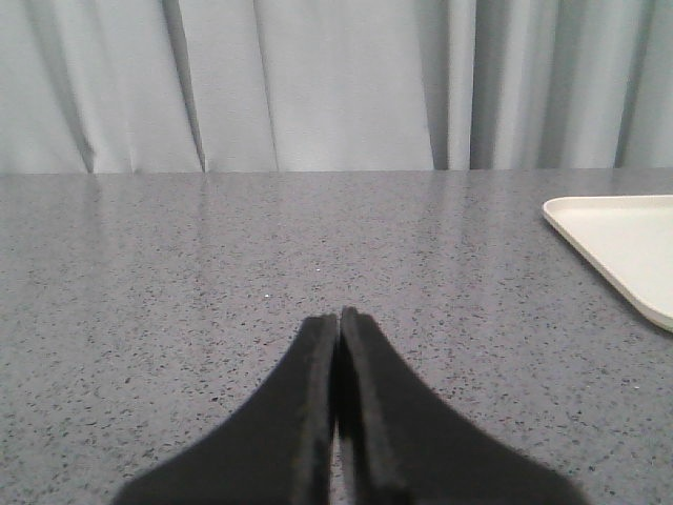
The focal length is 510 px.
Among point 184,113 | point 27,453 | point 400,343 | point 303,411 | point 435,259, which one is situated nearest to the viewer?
point 303,411

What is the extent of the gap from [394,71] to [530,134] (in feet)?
0.626

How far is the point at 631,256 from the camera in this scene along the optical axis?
374mm

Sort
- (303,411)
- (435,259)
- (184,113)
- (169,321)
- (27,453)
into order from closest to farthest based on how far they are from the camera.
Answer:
(303,411) < (27,453) < (169,321) < (435,259) < (184,113)

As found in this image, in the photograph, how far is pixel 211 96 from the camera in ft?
1.917

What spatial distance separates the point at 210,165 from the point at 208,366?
0.395m

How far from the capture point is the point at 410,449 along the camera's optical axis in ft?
0.215

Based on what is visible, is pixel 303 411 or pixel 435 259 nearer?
pixel 303 411

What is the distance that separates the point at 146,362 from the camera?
0.877 ft

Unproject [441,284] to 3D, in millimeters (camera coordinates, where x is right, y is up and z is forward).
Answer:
(69, -37, 343)

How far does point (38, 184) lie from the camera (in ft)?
1.918

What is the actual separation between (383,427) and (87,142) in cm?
64.2

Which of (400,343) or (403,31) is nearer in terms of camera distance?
(400,343)

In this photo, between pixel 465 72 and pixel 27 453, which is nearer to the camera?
pixel 27 453

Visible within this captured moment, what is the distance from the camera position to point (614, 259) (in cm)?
36.9

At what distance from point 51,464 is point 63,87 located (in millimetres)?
503

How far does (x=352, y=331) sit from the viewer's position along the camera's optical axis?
0.352 ft

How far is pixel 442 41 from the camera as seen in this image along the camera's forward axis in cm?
58.3

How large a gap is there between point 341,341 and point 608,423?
16.8 cm

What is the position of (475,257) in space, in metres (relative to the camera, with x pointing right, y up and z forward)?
(0.103, -0.021, 0.383)

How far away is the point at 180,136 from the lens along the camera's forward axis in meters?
0.605

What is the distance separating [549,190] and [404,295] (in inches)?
10.92

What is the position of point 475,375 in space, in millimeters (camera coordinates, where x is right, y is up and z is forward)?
(68, -71, 254)
